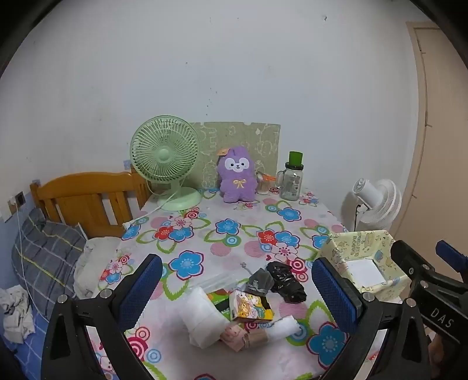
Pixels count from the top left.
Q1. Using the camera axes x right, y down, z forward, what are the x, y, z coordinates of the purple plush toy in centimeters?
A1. 0.2, -13.3, 65.6

